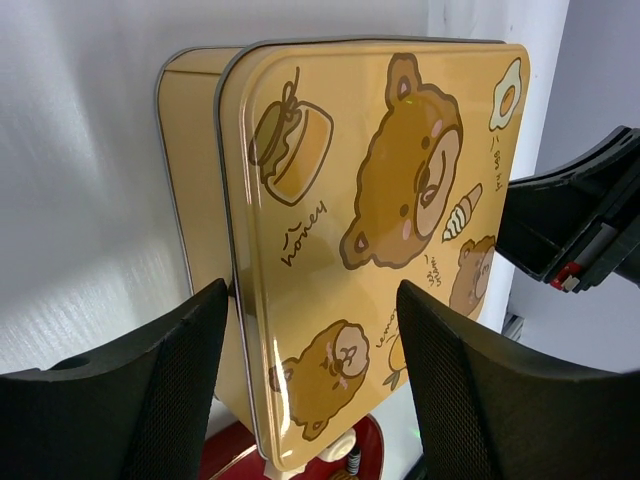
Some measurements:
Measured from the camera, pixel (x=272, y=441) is 15.9 centimeters away.
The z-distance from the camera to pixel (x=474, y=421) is 7.7 centimeters.
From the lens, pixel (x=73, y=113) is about 12.6 centimeters away.
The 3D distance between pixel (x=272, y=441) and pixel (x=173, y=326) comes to 8.9 centimeters.
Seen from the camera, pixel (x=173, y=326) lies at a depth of 9.6 centimeters.
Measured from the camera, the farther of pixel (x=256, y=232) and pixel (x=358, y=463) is pixel (x=358, y=463).
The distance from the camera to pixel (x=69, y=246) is 13.7 centimeters.
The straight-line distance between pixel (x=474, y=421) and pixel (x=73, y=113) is 14.3 centimeters.
